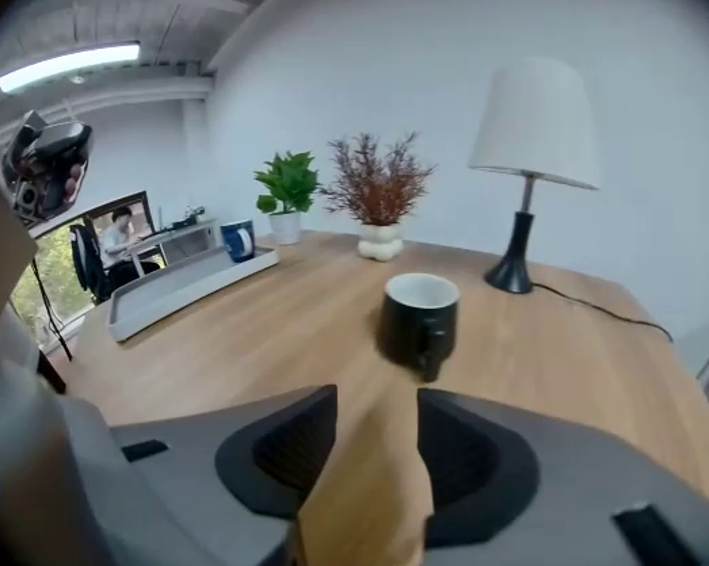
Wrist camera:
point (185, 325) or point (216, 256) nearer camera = Point (185, 325)
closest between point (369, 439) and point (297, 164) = Point (369, 439)
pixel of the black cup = (420, 318)
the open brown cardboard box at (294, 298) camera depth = Not in frame
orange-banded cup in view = 0
